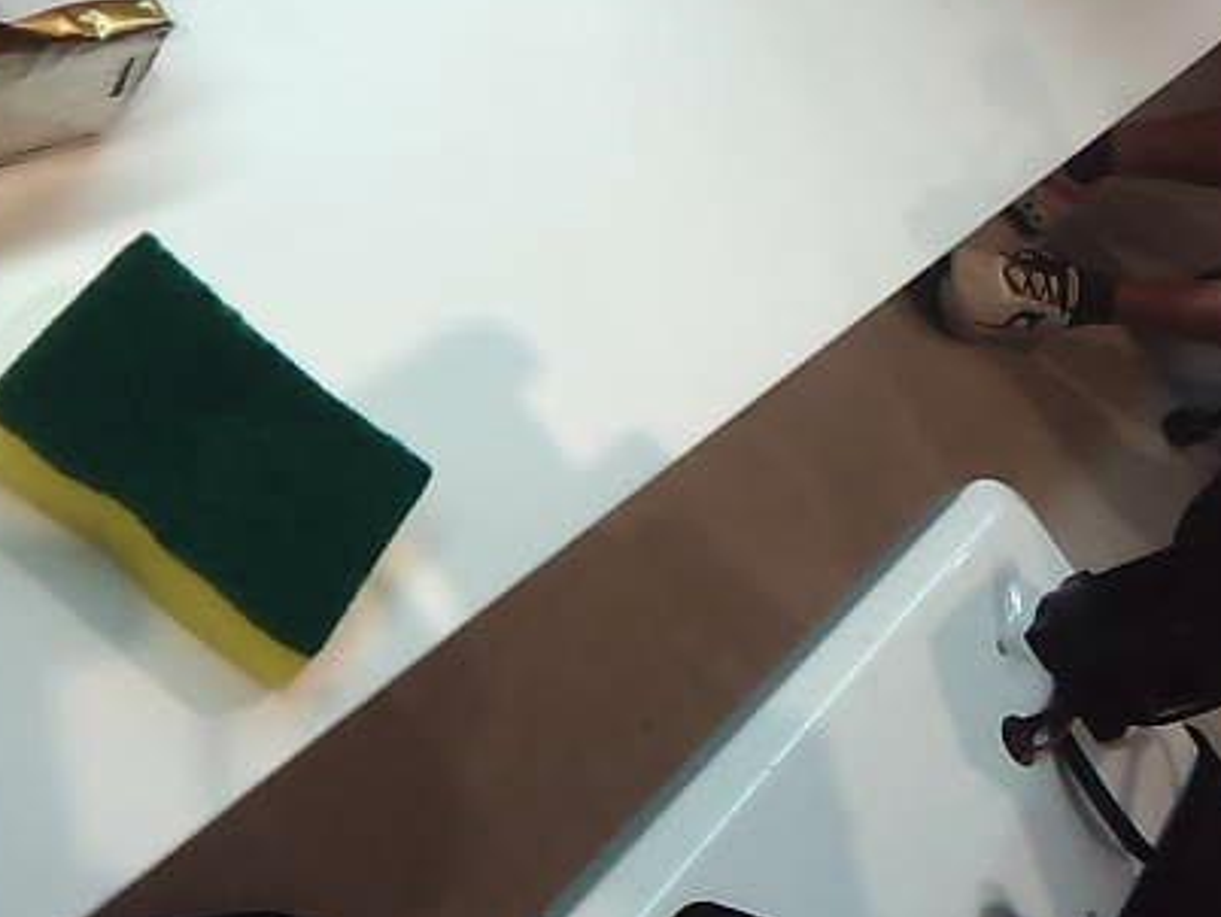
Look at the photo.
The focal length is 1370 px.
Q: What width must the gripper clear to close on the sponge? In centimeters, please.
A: ~6.8 cm
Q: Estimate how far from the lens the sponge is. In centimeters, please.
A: ~35.0 cm
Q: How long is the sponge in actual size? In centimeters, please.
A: ~10.0 cm
